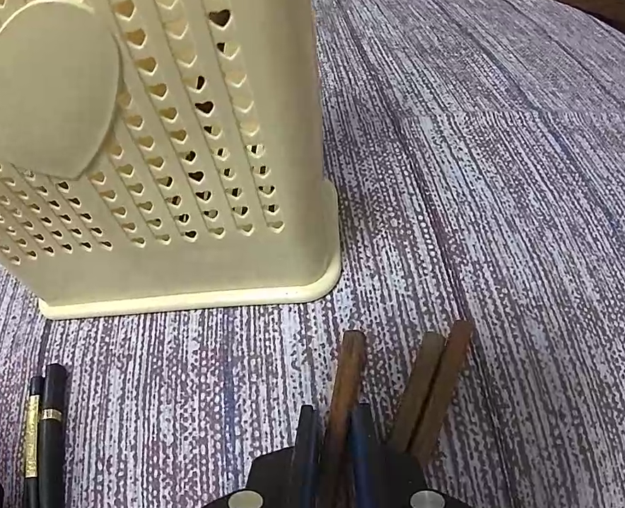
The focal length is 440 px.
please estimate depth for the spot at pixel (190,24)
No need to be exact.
About 7 cm.
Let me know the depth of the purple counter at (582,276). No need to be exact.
About 14 cm.
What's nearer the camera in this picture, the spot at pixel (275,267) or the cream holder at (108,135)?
The cream holder at (108,135).
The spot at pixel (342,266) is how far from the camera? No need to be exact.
About 16 cm.
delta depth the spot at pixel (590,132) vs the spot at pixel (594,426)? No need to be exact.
About 9 cm.
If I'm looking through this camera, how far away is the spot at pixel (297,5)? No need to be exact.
About 7 cm.
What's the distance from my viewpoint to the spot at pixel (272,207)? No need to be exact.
About 12 cm.
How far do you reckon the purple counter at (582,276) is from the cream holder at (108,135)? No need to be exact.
About 16 cm.
